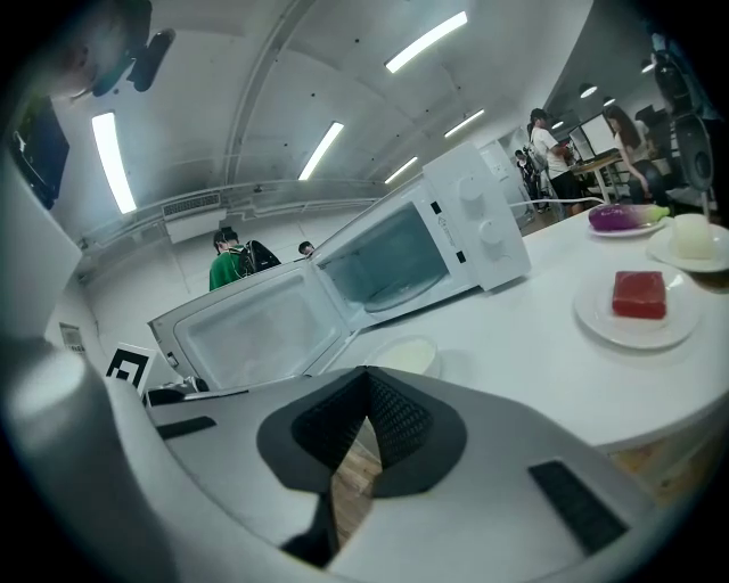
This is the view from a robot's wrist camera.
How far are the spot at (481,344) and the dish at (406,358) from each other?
roughly 100 millimetres

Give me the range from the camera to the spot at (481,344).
roughly 192 millimetres

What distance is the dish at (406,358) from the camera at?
roughly 203 millimetres

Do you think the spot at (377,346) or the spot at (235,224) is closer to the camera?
the spot at (377,346)

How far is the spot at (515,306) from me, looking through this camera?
roughly 208 millimetres

